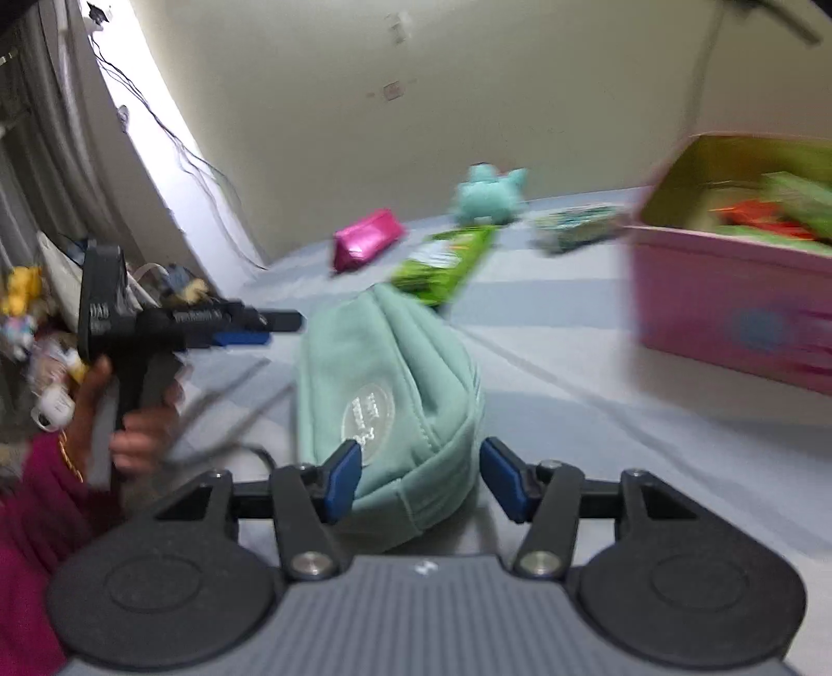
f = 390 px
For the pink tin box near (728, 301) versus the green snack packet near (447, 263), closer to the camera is the pink tin box.
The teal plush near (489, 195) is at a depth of 44.1 cm.
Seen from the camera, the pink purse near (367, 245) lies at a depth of 50.9 cm.
